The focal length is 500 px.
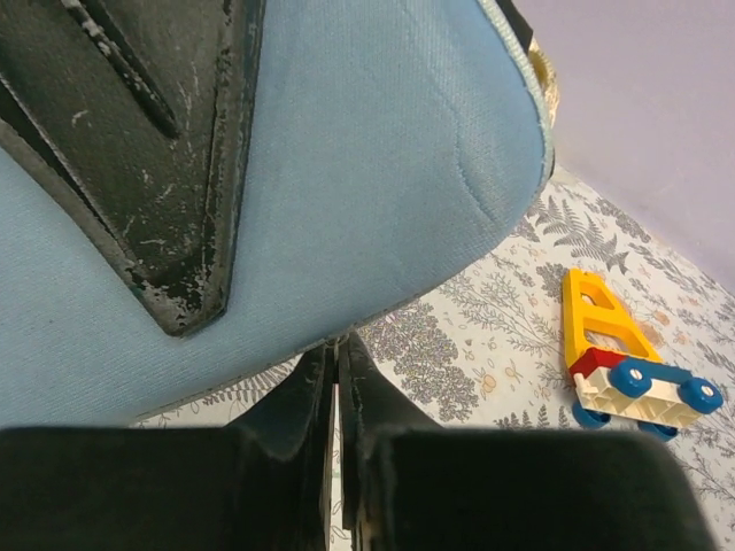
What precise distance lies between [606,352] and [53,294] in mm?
413

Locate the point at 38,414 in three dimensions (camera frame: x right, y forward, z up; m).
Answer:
(-0.067, 0.096, -0.028)

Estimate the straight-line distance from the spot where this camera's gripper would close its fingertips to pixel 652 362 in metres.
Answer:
0.363

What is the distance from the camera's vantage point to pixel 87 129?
8.0 centimetres

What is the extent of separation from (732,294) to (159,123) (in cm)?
71.3

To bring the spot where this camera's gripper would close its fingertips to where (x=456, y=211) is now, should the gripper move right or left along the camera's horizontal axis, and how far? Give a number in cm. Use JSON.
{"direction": "right", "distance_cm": 2.5}

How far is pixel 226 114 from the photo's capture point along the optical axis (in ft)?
0.266

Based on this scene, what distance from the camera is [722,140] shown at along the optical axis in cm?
57.5

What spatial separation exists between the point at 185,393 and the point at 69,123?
0.055 metres

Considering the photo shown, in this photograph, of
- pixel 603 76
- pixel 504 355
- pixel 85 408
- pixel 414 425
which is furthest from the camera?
pixel 603 76

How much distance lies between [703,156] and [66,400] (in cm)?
68.9

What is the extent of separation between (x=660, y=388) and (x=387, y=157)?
0.400m

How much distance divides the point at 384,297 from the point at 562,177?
0.635 m

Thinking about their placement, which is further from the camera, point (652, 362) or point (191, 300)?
point (652, 362)

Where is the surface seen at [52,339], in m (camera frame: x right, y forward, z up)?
(-0.062, 0.093, -0.013)

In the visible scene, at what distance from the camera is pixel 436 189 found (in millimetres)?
87

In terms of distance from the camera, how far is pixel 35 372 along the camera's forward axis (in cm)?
9.5

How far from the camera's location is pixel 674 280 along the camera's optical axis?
1.947 feet

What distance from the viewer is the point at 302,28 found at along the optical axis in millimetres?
83

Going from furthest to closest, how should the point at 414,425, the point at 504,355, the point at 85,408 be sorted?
the point at 504,355, the point at 85,408, the point at 414,425

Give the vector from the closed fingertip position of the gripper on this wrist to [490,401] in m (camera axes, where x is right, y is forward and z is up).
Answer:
(0.106, 0.247, -0.079)

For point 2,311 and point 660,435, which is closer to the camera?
point 2,311

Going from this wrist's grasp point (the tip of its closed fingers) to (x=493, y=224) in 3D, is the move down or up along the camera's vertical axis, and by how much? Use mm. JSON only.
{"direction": "up", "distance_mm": 29}

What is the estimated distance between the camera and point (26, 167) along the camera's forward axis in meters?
0.079

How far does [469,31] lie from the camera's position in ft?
0.274

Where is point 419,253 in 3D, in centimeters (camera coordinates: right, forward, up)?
(0.9, 9.0, 0.4)

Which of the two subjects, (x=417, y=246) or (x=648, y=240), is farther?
(x=648, y=240)
